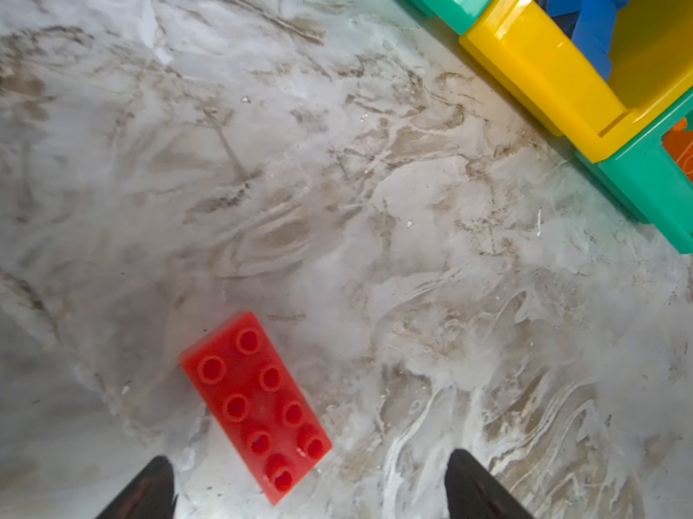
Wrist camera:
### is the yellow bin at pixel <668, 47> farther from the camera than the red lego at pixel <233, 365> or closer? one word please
farther

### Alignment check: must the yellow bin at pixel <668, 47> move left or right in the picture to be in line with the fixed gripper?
left

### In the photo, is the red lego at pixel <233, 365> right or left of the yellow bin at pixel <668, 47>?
left

